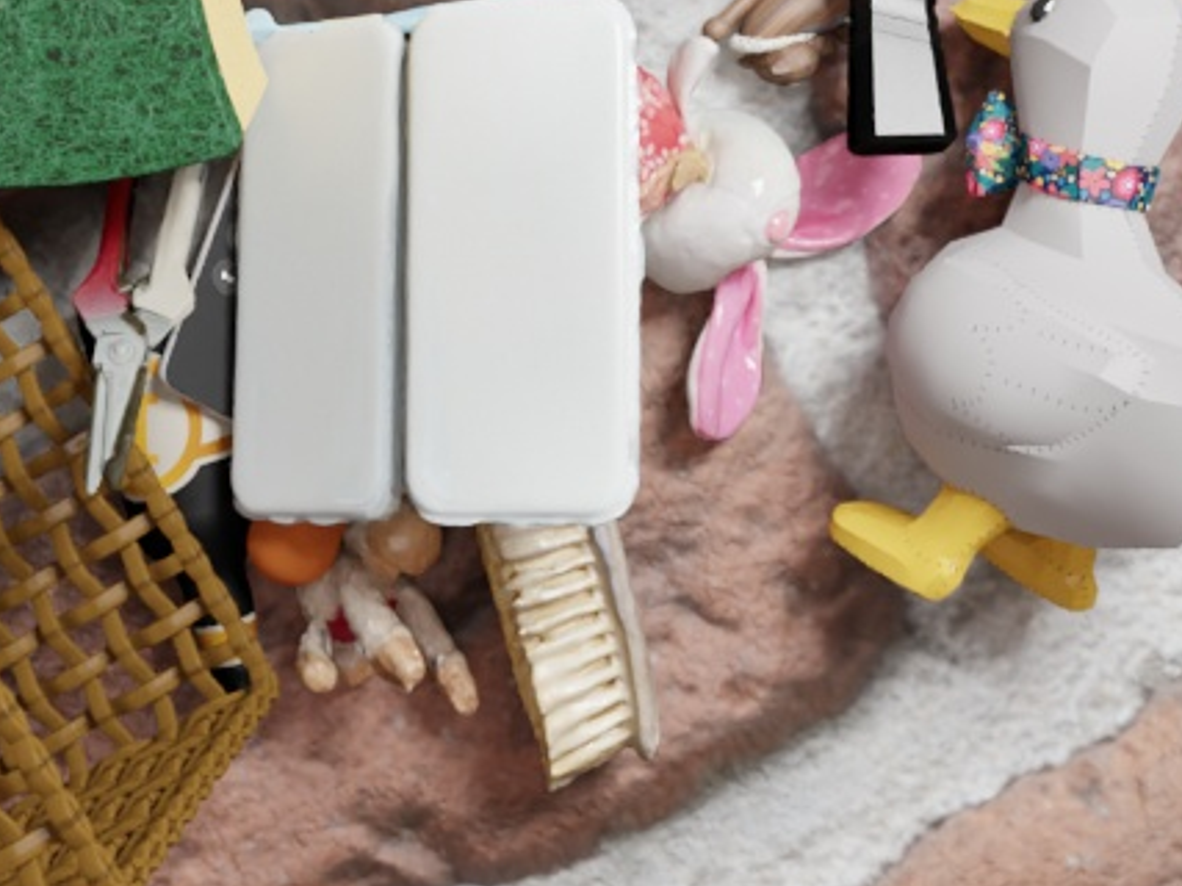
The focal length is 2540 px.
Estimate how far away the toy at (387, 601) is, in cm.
109.3
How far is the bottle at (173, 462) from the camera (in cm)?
108.8
